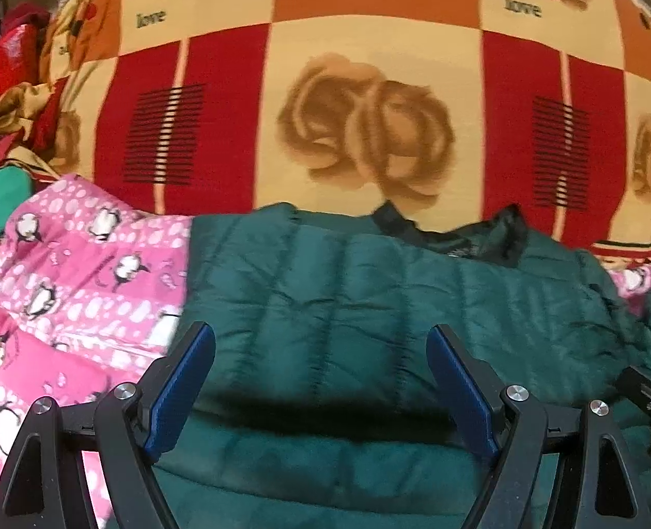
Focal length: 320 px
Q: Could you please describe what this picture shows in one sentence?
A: A dark green quilted jacket lies on pink penguin-print fabric in front of a red, cream and orange patterned cloth with brown roses, with open black gripper fingers with blue pads in the foreground.
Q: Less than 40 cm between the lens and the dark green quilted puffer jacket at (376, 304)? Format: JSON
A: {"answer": true}
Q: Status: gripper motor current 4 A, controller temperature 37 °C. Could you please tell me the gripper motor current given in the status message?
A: The gripper motor current is 4 A.
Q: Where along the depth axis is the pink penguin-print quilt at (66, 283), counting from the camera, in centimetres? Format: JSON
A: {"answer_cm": 26.5}
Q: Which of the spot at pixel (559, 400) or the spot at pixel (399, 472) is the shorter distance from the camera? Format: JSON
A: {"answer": "spot at pixel (399, 472)"}
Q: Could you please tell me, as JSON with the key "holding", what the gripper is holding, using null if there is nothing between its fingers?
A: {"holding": null}
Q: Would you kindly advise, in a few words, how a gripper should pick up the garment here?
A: Pinch a fold and lift gently.
